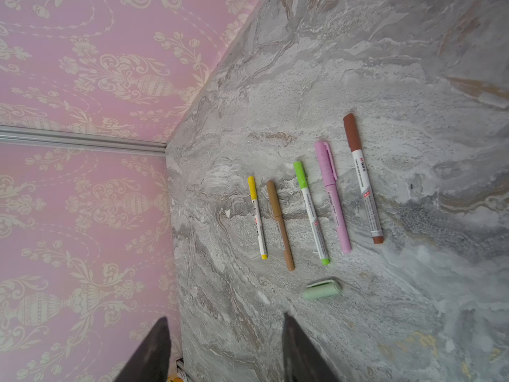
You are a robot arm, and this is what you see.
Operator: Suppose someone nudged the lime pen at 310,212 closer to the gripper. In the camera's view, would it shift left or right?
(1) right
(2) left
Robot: (2) left
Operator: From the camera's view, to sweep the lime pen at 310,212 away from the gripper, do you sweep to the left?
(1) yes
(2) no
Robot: (2) no
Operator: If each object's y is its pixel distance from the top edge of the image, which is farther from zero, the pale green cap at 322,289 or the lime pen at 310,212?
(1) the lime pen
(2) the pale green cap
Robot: (2) the pale green cap
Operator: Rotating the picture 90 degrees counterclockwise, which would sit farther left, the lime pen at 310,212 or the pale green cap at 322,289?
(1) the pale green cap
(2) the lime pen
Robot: (2) the lime pen
